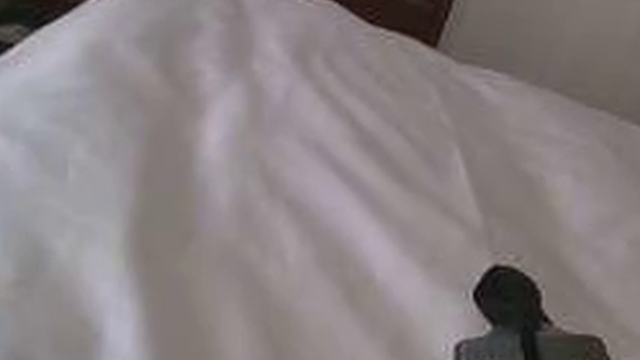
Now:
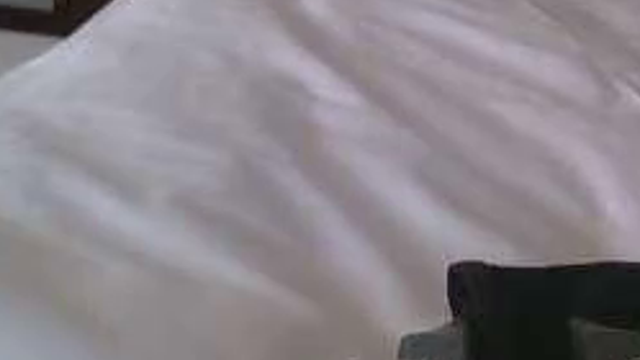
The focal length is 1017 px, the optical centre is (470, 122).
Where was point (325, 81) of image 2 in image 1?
[128, 344]
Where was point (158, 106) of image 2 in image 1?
out of view
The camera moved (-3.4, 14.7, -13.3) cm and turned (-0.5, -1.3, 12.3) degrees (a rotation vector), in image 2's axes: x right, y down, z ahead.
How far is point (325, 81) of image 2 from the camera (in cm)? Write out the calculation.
In image 1: (128, 344)
Lens distortion: small
Corrected for the turn = (128, 344) rotated by (0.5, 1.3, -12.3) degrees = (208, 398)
Shift in y = 398 - 81 = 317 px
Pixels from centre = 398 - 122 = 276 px
Depth = (focal length · move down - pixels from centre · move ahead) / shift = (1017 · 14.7 - 276 · (-13.3)) / 317 = (14949.9 - (-3670.8)) / 317 = 18620.7 / 317 = 58.7 cm
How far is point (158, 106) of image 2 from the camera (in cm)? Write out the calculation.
In image 1: out of view, so can't triangulate
Depth ≈ 49.2 cm
